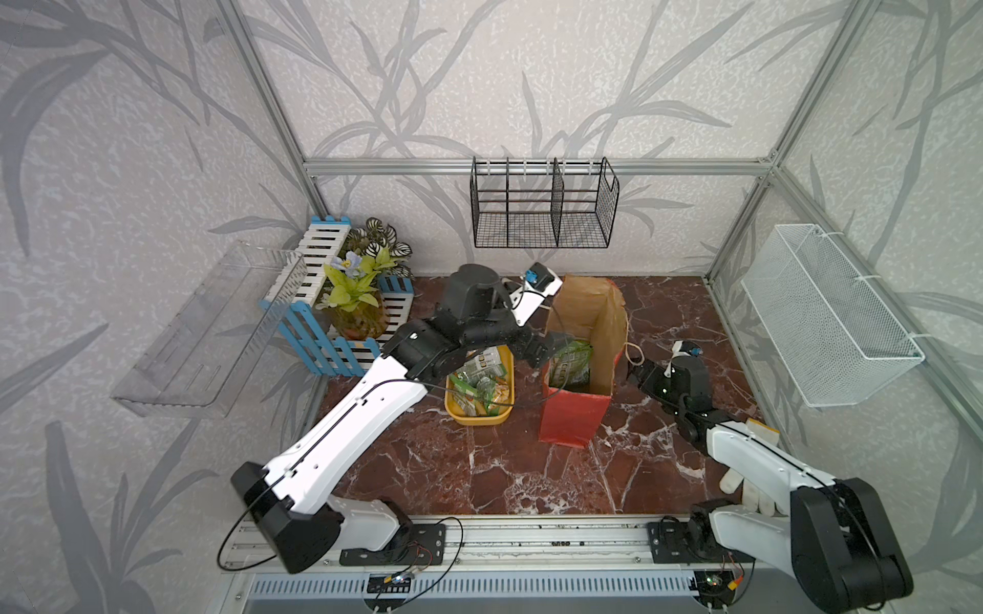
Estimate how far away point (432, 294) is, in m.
1.19
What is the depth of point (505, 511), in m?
0.80
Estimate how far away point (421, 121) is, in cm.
90.0
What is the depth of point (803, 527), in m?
0.43
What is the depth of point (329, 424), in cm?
42.4
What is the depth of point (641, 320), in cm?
112.6
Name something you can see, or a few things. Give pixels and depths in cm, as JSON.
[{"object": "potted artificial plant", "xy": [356, 296], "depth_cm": 85.1}]
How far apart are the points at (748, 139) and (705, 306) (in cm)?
47.2
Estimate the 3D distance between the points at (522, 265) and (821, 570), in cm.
100.2
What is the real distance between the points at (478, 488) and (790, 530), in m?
0.57
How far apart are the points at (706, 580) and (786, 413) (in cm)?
44.8
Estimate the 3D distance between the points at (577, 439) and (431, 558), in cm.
37.5
